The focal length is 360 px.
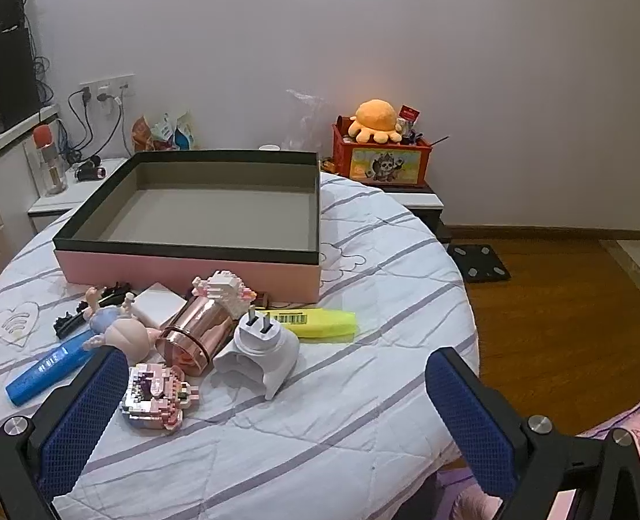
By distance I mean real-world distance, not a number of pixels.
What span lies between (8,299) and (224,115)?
112.5cm

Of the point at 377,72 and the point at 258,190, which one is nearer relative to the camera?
the point at 258,190

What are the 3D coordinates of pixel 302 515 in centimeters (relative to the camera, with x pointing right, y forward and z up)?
(-0.6, 18.6, -16.4)

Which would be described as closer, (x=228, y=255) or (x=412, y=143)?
(x=228, y=255)

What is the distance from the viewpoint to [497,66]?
4.001 ft

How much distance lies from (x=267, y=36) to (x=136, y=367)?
3.992 feet

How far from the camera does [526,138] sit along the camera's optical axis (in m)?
1.44

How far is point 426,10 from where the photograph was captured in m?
1.07

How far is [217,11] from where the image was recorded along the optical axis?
3.265ft

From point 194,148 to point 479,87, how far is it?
1.22 meters

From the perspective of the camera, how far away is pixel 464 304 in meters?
0.35

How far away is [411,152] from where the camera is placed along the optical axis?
1.18 metres

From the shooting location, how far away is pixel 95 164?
3.850 feet

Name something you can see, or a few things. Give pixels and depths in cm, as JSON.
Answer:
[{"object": "orange plush octopus", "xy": [375, 118], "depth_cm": 114.3}, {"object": "wooden floor", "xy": [570, 292], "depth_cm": 147.9}, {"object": "red box", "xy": [382, 160], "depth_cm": 119.0}]

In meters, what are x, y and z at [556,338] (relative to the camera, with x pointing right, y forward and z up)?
(1.013, 1.247, -0.332)

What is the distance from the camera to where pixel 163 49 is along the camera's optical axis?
1047 millimetres

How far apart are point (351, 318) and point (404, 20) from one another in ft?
4.12

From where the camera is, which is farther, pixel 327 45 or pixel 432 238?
pixel 327 45
